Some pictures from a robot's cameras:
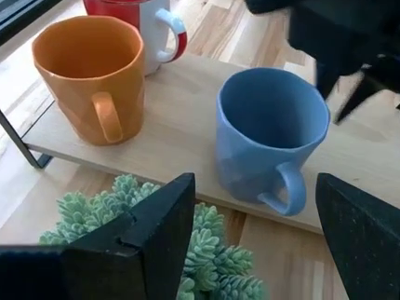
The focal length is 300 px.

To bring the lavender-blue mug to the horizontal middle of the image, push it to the left.
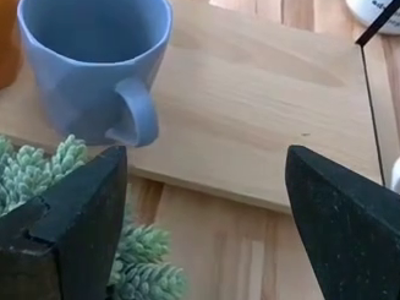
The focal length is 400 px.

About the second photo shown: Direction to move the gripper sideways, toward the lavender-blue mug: left.
